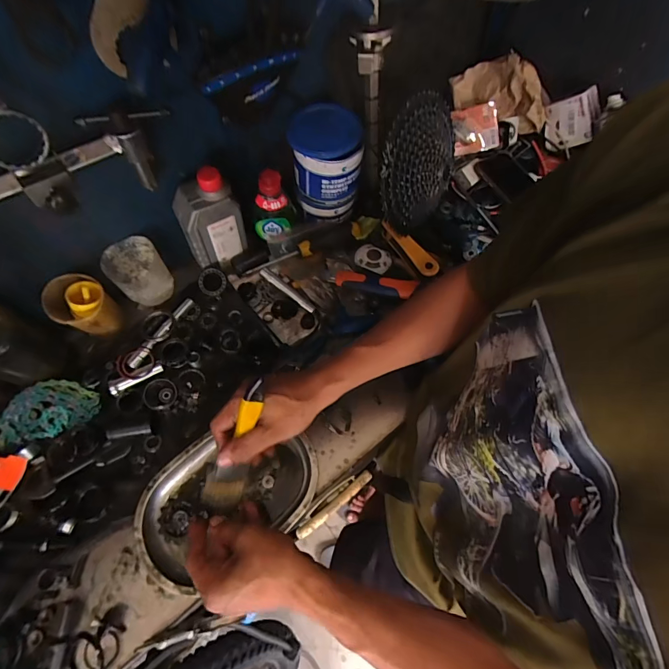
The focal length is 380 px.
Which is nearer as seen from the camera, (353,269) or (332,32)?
(332,32)

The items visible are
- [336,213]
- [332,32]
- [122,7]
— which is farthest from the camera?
[336,213]

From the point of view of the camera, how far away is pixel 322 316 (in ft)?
1.995

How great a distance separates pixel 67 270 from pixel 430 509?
548mm

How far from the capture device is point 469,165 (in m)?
0.656

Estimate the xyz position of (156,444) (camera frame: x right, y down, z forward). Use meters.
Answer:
(-0.235, 0.145, 0.520)

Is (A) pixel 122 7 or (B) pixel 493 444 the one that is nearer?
(B) pixel 493 444

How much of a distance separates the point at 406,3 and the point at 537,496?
2.056 feet

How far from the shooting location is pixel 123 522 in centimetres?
48.3

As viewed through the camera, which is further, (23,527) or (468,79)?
(468,79)

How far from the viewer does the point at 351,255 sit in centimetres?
65.3

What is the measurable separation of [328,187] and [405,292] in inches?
7.65

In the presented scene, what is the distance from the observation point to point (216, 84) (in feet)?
1.345

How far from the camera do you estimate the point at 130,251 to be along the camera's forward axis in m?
0.552

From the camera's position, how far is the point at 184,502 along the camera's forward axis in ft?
1.603

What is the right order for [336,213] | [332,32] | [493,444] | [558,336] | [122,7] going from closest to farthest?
[558,336], [493,444], [122,7], [332,32], [336,213]

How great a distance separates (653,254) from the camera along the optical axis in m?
0.183

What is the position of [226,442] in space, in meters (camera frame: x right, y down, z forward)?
(-0.114, 0.114, 0.415)

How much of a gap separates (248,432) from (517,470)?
0.834 ft

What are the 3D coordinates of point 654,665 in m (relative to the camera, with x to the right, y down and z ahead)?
(0.140, 0.144, 0.169)

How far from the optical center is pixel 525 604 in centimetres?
24.4

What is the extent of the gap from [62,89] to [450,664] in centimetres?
60.2

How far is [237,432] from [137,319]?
0.968ft
